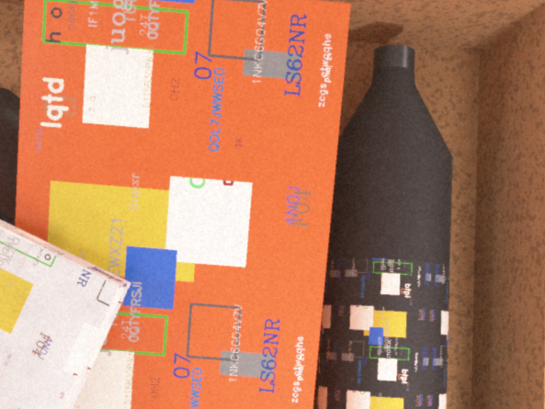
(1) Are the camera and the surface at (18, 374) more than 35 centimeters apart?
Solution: yes
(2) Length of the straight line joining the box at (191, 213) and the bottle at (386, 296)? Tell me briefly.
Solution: About 14.5 centimeters apart.
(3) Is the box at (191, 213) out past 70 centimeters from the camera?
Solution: no
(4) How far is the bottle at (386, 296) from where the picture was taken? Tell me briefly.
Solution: Approximately 54.7 centimeters.
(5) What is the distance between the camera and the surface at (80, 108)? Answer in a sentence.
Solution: That's 48.0 centimeters.
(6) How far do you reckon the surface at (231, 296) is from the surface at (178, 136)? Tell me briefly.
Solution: About 9.8 centimeters.
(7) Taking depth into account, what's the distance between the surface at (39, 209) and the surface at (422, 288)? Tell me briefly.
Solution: Roughly 24.8 centimeters in a straight line.
